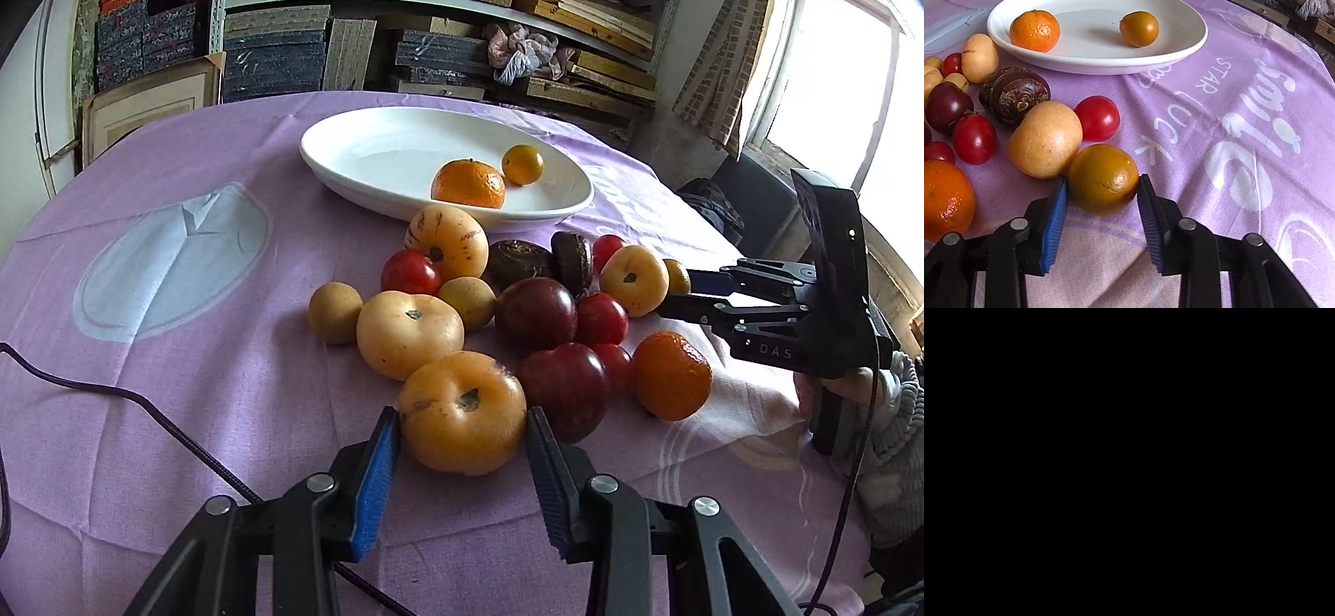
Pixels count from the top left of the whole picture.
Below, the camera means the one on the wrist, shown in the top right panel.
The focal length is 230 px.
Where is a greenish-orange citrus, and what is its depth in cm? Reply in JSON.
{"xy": [1103, 180], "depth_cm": 10.6}
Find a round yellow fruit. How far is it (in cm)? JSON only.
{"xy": [1045, 140], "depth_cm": 11.3}
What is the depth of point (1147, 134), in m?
0.165
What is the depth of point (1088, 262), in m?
0.106
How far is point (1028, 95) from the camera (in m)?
0.149
